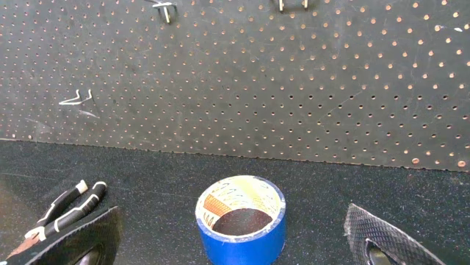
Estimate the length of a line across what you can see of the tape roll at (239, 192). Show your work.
Actual size ≈ 8.5 cm
Edge pixels: (196, 220), (284, 220)
Size in pixels = 284 − 196 = 88 px
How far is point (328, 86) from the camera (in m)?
0.33
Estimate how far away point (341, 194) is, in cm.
32.1
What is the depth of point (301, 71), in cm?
32.7
